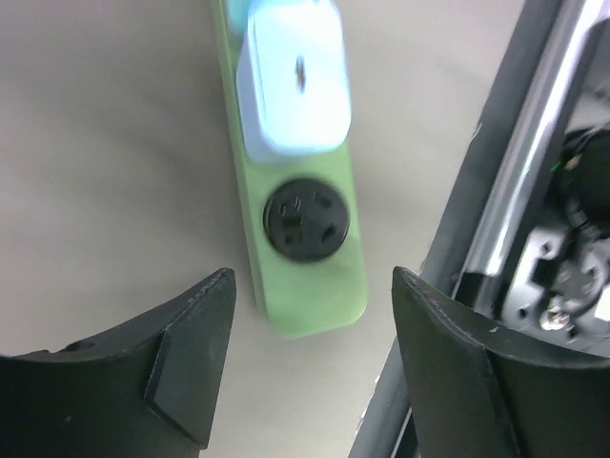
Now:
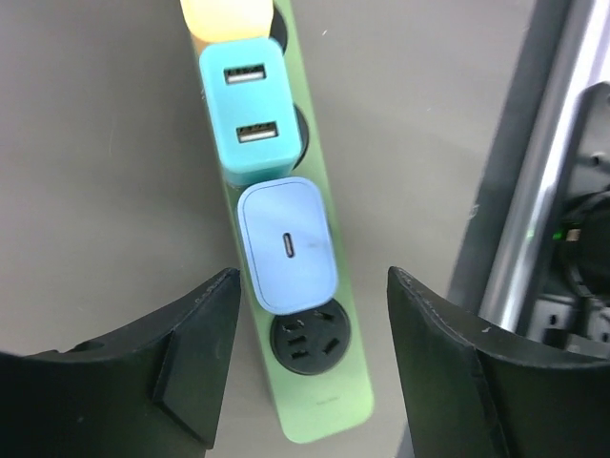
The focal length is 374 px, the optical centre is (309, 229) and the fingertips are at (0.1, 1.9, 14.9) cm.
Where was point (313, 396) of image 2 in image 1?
[303, 287]
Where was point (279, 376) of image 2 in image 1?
[270, 261]
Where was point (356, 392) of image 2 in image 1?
[349, 289]
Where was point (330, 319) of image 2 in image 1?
[328, 205]
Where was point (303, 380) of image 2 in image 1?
[295, 268]
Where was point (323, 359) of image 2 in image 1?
[318, 247]
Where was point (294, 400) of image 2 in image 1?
[283, 289]
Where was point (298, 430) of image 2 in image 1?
[285, 323]
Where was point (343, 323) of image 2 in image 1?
[341, 212]
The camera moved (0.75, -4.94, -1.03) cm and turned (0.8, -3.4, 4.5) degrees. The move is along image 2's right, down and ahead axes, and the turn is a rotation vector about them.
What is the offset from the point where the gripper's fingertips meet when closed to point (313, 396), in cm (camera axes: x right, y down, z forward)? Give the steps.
Same point in image 1: (303, 287)
Lens distortion: small
With the camera's turn undone = (303, 287) rotated by (-0.8, 3.4, -4.5) degrees = (330, 292)
Disparity in y = 292 - 396 = -104 px
Pixels from centre = 292 - 229 = 63 px
Depth = (focal length * move down - pixels from centre * move ahead) / disparity = (374 * (-4.94) - 63 * (-1.03)) / (-104) = (-1847.56 - (-64.89)) / (-104) = -1782.67 / (-104) = 17.1 cm
Right of the camera = (x - centre x) * depth / focal length = (313 - 309) * 17.1 / 374 = 0.2 cm
Down from the camera = (y - centre y) * depth / focal length = (396 - 229) * 17.1 / 374 = 7.6 cm
From the fingertips = (right, down, depth) - fingertips = (0.2, 7.6, 17.1) - (0.1, 1.9, 14.9) = (0.1, 5.7, 2.2) cm
Between the fingers? no
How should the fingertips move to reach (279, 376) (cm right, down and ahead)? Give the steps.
Same point in image 1: (270, 261)
Lens distortion: small
With the camera's turn undone = (270, 261) rotated by (-0.8, 3.4, -4.5) degrees = (295, 268)
Disparity in y = 268 - 376 = -108 px
Pixels from centre = 268 - 229 = 39 px
Depth = (focal length * move down - pixels from centre * move ahead) / disparity = (374 * (-4.94) - 39 * (-1.03)) / (-108) = (-1847.56 - (-40.17)) / (-108) = -1807.39 / (-108) = 16.7 cm
Right of the camera = (x - centre x) * depth / focal length = (279 - 309) * 16.7 / 374 = -1.3 cm
Down from the camera = (y - centre y) * depth / focal length = (376 - 229) * 16.7 / 374 = 6.6 cm
From the fingertips = (right, down, depth) - fingertips = (-1.3, 6.6, 16.7) - (0.1, 1.9, 14.9) = (-1.4, 4.7, 1.8) cm
Between the fingers? no
